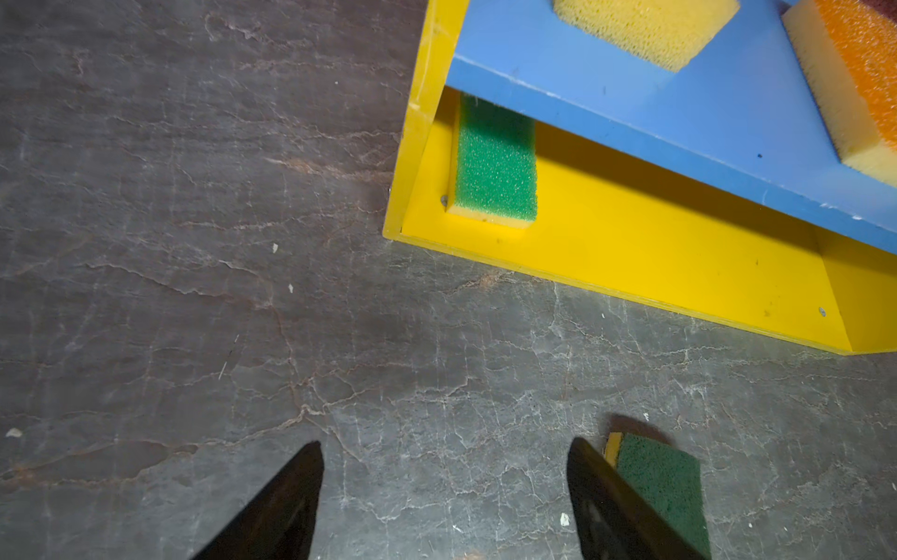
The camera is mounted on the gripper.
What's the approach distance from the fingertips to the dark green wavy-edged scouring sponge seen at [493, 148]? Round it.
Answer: 21 cm
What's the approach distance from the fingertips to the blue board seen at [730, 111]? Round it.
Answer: 11 cm
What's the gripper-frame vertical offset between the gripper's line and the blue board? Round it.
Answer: Up 9 cm
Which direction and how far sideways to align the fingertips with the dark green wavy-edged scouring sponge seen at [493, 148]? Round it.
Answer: Right 4 cm
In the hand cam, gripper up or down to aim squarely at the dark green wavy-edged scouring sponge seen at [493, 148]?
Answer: Up
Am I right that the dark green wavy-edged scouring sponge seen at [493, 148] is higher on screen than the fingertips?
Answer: Yes
